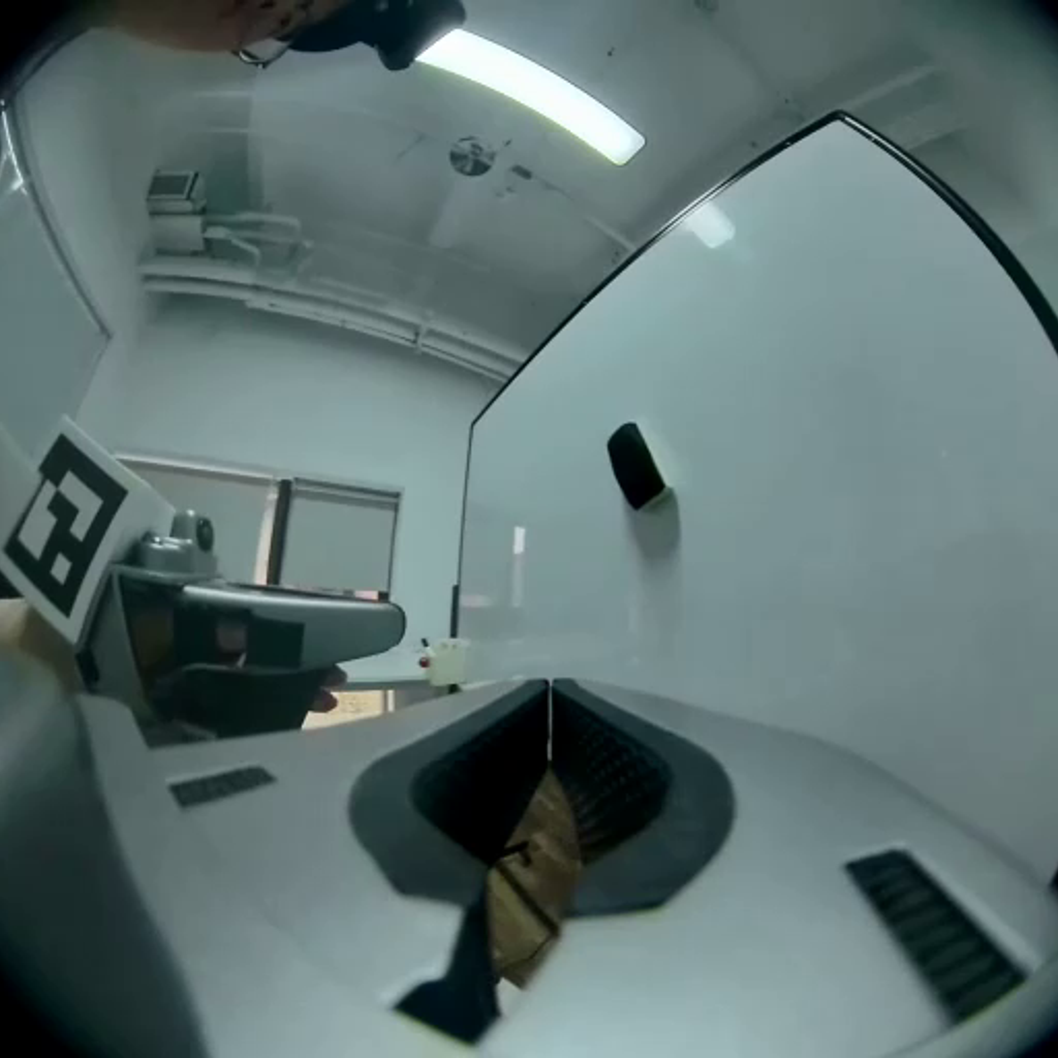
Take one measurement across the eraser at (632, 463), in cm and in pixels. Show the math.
Physical span ≈ 9.8 cm
Opposite edges: (616, 429), (650, 502)
Span in the image = √((650 − 616)² + (502 − 429)²) = 81 px
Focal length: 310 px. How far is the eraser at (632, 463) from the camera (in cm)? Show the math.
Distance = focal length × physical span / span in the image = 310 × 9.8 / 81 = 37.5 cm
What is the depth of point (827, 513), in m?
0.207
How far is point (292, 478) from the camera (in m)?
1.530
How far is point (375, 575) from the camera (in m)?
1.809
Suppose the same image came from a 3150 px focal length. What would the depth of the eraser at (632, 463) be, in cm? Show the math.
Distance = focal length × physical span / span in the image = 3150 × 9.8 / 81 = 381.1 cm
